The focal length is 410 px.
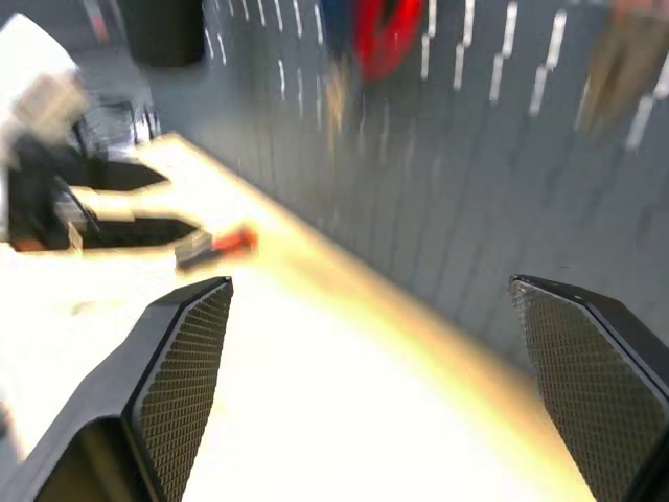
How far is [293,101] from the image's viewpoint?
1.124 feet

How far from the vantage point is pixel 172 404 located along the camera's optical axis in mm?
69

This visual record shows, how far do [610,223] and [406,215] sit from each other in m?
0.134

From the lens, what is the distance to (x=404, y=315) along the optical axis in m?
0.347

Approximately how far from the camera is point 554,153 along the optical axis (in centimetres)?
20.5

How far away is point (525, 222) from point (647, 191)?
0.061 m

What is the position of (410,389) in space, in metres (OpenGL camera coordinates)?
(0.059, -0.101, -0.301)

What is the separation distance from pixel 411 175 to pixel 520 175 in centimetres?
7.6

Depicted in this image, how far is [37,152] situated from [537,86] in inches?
10.15

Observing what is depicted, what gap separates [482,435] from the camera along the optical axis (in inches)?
10.90

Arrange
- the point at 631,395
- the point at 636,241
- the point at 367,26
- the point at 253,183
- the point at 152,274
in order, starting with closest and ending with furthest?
1. the point at 631,395
2. the point at 636,241
3. the point at 367,26
4. the point at 152,274
5. the point at 253,183

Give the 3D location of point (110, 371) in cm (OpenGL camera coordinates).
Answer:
(-3.4, -1.9, -6.4)

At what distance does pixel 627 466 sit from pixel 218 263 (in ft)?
1.220

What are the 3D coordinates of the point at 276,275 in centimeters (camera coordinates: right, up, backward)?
(-4.8, -2.3, -38.6)

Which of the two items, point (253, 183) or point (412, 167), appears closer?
point (412, 167)

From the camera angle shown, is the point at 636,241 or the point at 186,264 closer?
the point at 636,241

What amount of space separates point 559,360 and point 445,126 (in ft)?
0.610

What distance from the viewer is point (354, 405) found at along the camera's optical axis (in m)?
0.293

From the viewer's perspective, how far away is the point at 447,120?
23.9 cm

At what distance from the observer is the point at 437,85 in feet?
0.762

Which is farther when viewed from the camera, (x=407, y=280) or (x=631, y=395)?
(x=407, y=280)

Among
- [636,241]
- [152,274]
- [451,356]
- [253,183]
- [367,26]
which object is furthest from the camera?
[253,183]

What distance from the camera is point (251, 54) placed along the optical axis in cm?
35.5
